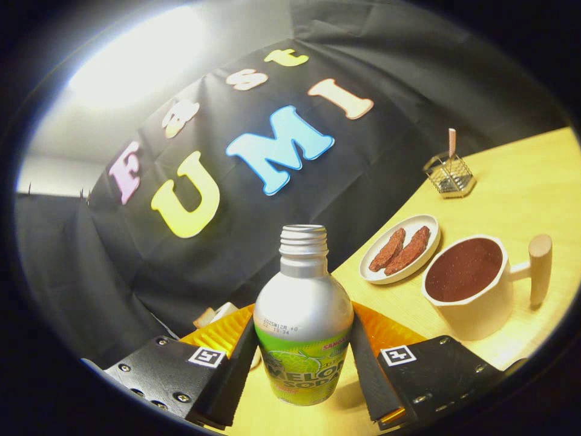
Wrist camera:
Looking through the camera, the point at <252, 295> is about 0.622 metres away.
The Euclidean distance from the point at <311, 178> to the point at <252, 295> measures 0.493 metres.
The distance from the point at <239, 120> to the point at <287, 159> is 0.294 metres.
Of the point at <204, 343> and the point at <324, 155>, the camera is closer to the point at <204, 343>.
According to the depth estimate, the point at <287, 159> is 0.646 metres from the camera.
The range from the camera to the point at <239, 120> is 0.680 metres.
